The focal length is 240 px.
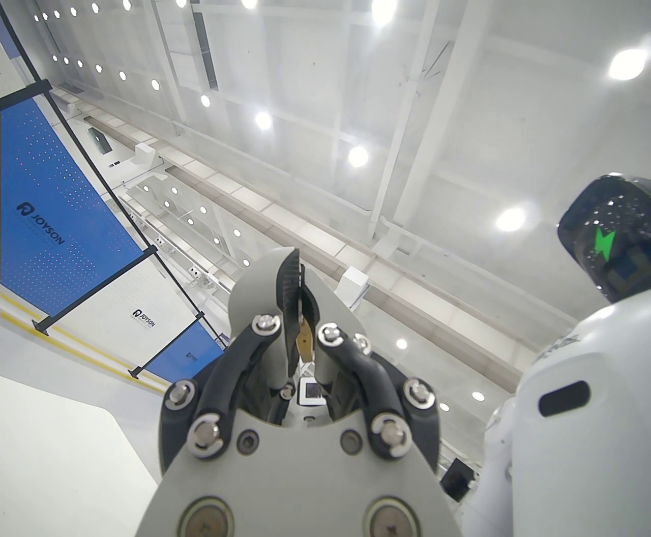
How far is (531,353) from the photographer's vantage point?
146.97 inches

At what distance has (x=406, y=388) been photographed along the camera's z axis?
8.0cm

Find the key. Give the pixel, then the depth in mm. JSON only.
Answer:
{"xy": [305, 343], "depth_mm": 135}
